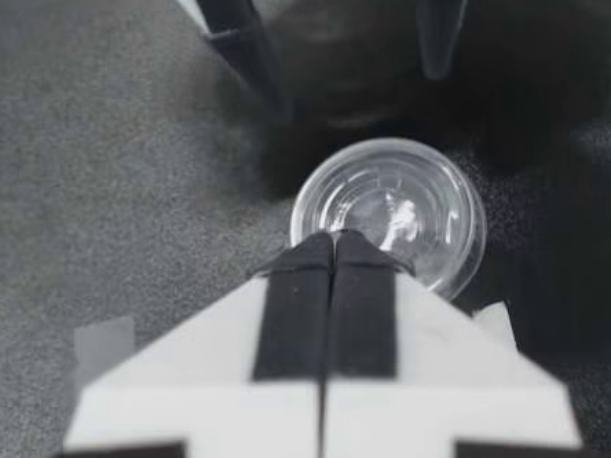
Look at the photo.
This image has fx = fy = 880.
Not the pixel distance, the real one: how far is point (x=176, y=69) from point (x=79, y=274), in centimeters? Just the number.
7.2
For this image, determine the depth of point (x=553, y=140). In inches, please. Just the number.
9.3
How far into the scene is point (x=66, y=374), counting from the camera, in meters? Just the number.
0.251
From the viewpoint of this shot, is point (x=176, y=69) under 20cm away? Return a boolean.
False
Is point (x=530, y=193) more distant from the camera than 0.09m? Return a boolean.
True
